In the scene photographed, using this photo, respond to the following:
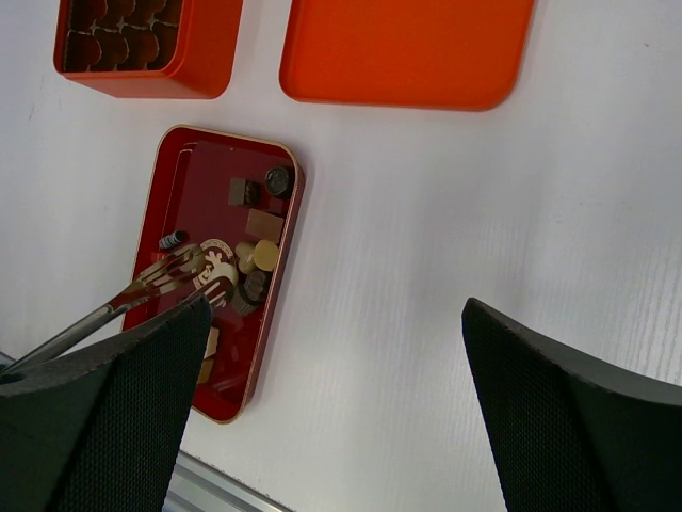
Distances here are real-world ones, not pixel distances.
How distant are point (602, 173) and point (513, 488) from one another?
8.05 inches

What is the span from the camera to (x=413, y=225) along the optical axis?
0.968 feet

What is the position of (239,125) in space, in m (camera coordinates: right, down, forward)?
(-0.092, -0.116, 0.372)

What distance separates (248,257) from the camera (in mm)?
345

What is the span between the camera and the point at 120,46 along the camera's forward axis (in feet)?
1.266

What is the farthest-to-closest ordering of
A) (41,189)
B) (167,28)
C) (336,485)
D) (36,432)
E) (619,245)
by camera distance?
(41,189), (167,28), (336,485), (619,245), (36,432)

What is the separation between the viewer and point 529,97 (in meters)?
0.261

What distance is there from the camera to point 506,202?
266mm

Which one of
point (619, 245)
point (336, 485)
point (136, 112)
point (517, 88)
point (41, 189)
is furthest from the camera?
point (41, 189)

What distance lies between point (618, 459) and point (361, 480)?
28.1 centimetres

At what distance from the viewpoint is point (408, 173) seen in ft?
0.976

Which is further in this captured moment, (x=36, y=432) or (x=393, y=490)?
(x=393, y=490)

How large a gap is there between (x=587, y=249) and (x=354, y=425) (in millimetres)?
201

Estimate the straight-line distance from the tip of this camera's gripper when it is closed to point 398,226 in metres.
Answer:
0.162

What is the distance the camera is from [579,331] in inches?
9.67

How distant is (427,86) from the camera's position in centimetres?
29.0

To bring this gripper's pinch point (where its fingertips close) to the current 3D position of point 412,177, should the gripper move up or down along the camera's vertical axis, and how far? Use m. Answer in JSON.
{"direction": "up", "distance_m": 0.073}

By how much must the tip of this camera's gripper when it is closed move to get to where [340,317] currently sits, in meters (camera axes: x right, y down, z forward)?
(0.001, 0.029, 0.171)

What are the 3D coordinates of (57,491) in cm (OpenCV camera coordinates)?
(-5.0, 4.1, 7.2)

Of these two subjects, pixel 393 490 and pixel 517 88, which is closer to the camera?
pixel 517 88

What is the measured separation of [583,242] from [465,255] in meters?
0.070

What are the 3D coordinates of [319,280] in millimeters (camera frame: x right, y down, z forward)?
(-19, 19, 330)

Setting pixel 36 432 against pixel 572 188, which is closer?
pixel 36 432

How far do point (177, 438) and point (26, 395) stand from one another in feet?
0.215

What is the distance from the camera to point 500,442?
0.115 metres

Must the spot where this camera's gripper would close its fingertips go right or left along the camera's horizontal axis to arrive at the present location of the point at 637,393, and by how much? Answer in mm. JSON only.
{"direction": "right", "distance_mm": 51}
